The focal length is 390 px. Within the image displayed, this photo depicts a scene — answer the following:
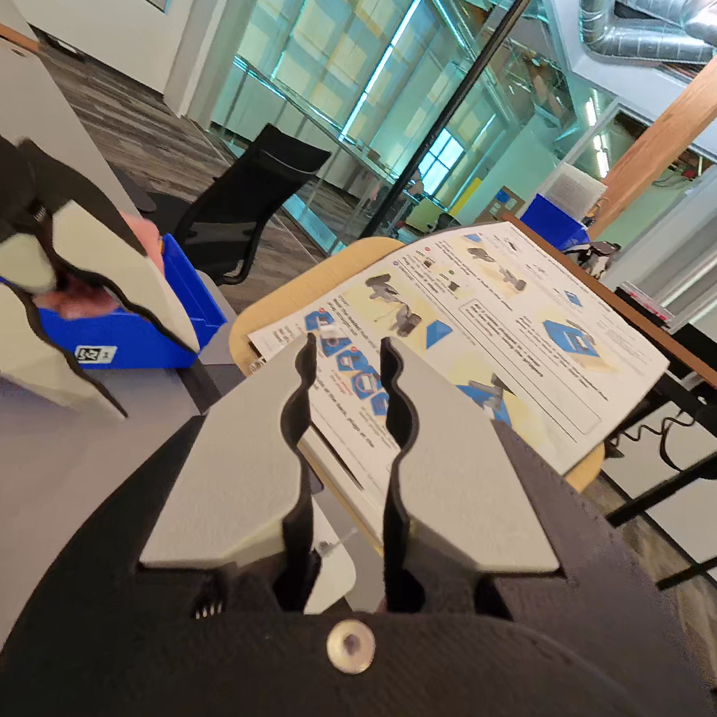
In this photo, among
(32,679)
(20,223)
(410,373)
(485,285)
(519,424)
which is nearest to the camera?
(32,679)

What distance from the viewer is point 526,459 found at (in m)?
0.083

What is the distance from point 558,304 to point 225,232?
1268mm

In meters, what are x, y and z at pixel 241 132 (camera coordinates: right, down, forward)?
(-1.465, -2.802, 5.013)

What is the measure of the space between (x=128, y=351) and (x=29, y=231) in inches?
12.36

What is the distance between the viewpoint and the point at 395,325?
40.8 centimetres

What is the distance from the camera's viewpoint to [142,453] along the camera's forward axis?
426 millimetres

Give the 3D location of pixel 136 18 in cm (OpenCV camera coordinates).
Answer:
(-219.3, -333.2, 399.4)

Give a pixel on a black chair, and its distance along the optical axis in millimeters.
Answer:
(246, 216), 1449 millimeters

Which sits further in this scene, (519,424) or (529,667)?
(519,424)

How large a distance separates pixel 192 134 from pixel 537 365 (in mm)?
4978

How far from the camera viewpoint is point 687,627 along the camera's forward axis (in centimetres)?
256.7

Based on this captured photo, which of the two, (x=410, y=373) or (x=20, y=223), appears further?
(x=20, y=223)

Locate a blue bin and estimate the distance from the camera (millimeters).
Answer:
[145,347], 483 millimeters

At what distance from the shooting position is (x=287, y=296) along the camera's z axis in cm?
42.4

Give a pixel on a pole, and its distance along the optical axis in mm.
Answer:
(452, 100), 1610 mm

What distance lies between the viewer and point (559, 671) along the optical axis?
46 millimetres

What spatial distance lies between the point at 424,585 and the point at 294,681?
3.3cm

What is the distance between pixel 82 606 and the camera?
0.177ft

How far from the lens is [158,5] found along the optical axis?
4084 mm

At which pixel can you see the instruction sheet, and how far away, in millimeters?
(487,341), 403 millimeters
